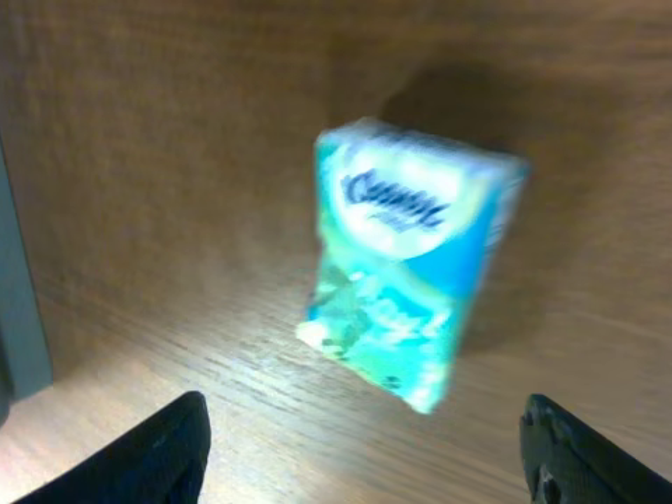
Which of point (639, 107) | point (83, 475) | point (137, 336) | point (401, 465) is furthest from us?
point (137, 336)

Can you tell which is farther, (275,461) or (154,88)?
(275,461)

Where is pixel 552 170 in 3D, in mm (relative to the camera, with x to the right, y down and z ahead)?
(60, -23, 122)

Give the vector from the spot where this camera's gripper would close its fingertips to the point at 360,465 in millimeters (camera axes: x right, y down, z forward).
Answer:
(5, 59, 103)

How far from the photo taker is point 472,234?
109 mm

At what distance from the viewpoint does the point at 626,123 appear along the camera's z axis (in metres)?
0.109

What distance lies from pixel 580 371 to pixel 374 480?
106 mm

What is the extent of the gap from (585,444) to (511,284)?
74 millimetres

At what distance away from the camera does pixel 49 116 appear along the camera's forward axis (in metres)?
0.256

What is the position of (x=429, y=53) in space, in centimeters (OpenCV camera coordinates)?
(2.8, -5.8, 13.2)

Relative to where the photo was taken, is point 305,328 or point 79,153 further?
point 79,153

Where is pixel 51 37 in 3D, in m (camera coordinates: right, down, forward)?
(-0.142, -0.108, 0.234)

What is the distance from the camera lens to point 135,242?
9.64 inches

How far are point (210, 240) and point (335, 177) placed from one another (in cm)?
10.4

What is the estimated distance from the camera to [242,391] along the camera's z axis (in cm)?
22.9

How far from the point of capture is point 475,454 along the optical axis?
16.3 cm

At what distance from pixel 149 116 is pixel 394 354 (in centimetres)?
15.8

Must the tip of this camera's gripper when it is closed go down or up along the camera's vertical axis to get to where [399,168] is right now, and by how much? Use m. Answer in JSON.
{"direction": "up", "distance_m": 0.055}

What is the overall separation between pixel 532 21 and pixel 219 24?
0.114m

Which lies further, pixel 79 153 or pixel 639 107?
pixel 79 153

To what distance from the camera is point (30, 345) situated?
0.338 m

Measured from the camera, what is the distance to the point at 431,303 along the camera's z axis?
0.118 meters

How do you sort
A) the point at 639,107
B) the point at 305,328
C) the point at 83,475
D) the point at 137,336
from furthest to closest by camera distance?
1. the point at 137,336
2. the point at 305,328
3. the point at 639,107
4. the point at 83,475

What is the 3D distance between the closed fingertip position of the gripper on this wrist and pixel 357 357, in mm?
43

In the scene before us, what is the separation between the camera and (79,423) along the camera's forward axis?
0.360 meters

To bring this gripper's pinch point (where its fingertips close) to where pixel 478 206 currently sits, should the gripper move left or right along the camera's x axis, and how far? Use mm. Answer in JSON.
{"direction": "right", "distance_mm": 29}

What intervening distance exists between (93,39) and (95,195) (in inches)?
3.11
